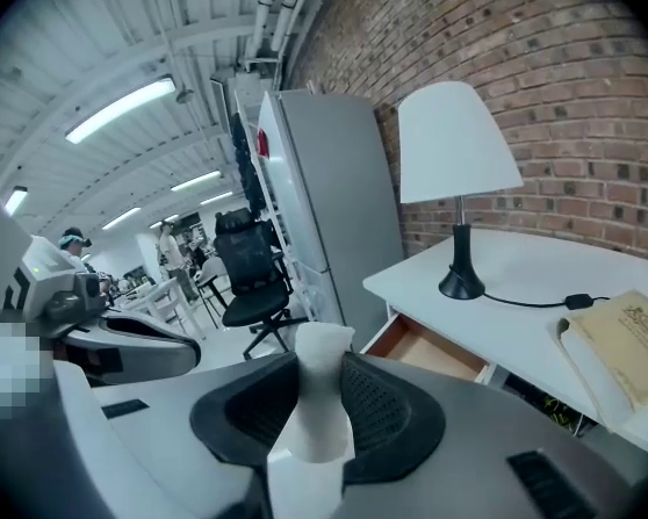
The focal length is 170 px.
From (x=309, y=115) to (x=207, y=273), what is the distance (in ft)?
7.251

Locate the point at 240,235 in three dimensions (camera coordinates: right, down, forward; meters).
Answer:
(-0.736, -0.220, 1.472)

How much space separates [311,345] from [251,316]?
1165mm

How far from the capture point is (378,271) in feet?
3.199

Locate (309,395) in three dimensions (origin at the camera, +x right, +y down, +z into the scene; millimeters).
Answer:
(-9, 88, 96)

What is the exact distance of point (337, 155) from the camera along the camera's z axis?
758mm

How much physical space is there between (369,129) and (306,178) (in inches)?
18.64

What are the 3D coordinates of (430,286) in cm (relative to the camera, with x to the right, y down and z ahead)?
(25.1, 6.2, 37.6)

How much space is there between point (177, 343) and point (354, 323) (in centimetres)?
96.5

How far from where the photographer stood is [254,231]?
1500 mm

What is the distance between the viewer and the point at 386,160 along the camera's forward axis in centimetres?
87.3

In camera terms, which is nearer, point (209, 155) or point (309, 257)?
point (309, 257)

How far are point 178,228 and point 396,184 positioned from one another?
205.95 inches

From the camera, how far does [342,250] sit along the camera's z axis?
33.68 inches

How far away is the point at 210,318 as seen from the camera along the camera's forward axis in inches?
86.08

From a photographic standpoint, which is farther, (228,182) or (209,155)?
(228,182)

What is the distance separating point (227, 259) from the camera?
1.456 m

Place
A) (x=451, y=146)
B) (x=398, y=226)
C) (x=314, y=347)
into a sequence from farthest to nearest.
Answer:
(x=398, y=226) → (x=451, y=146) → (x=314, y=347)

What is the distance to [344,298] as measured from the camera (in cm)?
91.2

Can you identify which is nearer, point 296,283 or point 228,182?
point 296,283

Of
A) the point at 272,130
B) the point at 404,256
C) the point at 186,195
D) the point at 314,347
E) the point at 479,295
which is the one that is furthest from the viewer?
the point at 186,195

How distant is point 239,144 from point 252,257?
3.151 ft

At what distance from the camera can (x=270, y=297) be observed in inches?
51.37
